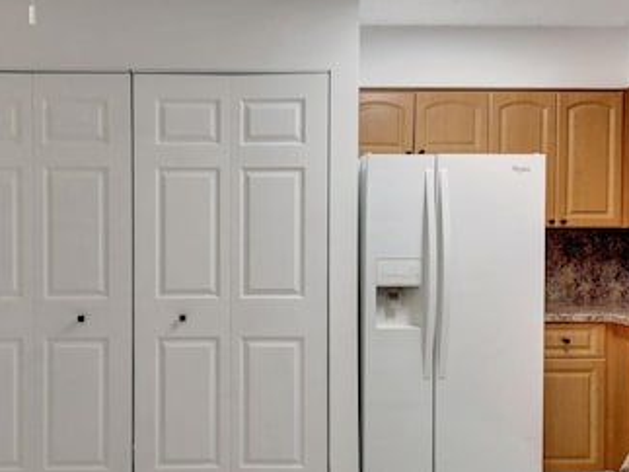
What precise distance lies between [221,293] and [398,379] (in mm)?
950

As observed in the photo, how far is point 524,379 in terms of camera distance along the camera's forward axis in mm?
3309

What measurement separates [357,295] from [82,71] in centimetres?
169

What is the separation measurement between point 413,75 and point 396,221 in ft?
3.59

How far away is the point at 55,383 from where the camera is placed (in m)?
2.89

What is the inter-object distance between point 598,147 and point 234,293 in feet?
7.67

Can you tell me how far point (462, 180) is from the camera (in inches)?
128

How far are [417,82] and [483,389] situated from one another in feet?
5.71

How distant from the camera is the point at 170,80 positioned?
9.80 ft

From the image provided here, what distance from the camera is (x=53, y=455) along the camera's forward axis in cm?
289

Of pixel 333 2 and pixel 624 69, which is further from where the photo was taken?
pixel 624 69

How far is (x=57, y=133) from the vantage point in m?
2.89

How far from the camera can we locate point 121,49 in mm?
2943

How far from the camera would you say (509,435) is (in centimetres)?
329

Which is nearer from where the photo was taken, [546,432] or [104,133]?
[104,133]

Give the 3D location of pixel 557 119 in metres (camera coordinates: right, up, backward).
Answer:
(1.37, 0.66, -3.95)

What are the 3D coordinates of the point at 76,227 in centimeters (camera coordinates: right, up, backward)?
(-113, 4, -291)

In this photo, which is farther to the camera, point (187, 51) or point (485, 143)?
point (485, 143)

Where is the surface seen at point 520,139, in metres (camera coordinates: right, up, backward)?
(1.16, 0.55, -3.92)

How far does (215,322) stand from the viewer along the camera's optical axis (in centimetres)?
304

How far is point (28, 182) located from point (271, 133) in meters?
1.18
